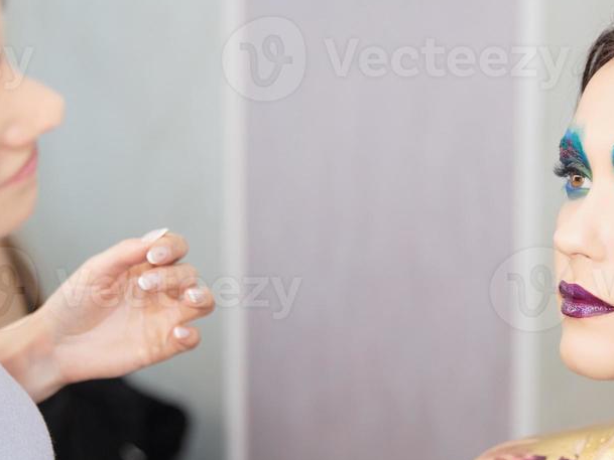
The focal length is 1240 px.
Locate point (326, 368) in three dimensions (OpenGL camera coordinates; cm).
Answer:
(4, -26, -226)

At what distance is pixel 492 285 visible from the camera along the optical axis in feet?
6.40

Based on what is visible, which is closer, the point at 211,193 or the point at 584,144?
the point at 584,144

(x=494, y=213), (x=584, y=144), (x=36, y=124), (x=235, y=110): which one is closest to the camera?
(x=36, y=124)

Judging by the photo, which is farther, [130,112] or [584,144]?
[130,112]

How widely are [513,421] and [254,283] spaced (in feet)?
2.04

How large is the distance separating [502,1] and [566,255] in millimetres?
926

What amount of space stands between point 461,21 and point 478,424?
65 cm

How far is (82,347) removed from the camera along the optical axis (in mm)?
1095

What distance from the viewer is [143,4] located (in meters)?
2.47

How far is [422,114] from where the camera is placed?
201 cm

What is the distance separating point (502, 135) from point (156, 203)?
88 cm

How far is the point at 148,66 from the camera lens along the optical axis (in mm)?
2489

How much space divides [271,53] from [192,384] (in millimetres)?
729

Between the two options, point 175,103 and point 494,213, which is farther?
point 175,103

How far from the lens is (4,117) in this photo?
2.45ft

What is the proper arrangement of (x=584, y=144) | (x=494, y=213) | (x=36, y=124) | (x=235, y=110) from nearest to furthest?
(x=36, y=124), (x=584, y=144), (x=494, y=213), (x=235, y=110)

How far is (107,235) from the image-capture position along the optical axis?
8.76 ft

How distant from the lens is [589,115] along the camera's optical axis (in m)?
1.02

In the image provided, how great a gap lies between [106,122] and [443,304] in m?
0.93

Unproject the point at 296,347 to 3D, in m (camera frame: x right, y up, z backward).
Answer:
(-0.02, -0.22, -2.31)

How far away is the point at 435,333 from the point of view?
2059 mm

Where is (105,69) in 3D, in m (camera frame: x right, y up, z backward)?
(-0.41, 0.33, -2.59)
